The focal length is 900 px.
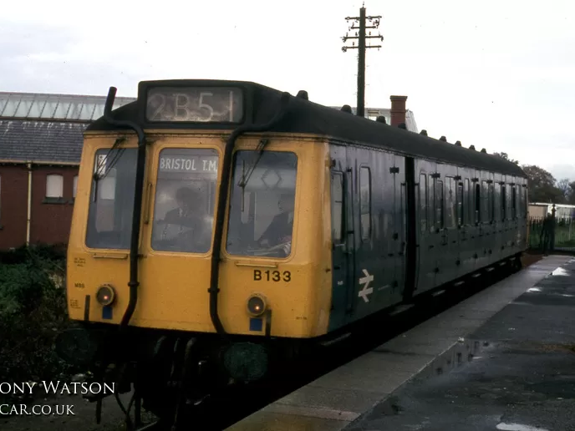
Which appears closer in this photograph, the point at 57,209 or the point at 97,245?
the point at 97,245

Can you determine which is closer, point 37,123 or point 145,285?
point 145,285

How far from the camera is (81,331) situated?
7.99 meters

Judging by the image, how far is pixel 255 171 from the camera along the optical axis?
7812 mm

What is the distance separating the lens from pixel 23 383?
1253 centimetres

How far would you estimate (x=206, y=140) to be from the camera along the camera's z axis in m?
7.92

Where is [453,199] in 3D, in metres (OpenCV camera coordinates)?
(2.68, -0.26, 14.59)

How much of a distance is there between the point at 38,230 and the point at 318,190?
26899 millimetres

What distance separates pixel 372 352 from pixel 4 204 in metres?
25.5

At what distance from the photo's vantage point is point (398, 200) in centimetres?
1092

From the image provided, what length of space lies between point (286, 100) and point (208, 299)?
1840 mm

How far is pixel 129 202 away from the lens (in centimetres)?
815

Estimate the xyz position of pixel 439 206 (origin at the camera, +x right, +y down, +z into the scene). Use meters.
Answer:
(2.24, -0.13, 13.34)

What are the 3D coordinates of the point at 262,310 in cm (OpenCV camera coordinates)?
(-21, 80, 759)

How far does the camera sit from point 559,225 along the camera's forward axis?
47.8 metres

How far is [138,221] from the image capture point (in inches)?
314

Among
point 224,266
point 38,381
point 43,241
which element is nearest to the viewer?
point 224,266

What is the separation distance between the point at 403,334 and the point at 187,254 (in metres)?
4.88

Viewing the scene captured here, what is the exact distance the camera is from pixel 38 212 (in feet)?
108

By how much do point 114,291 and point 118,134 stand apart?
144 cm

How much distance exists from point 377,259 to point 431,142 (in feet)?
14.6

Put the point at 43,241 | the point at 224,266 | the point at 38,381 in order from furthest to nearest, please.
1. the point at 43,241
2. the point at 38,381
3. the point at 224,266

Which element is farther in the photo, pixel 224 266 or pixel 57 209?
pixel 57 209
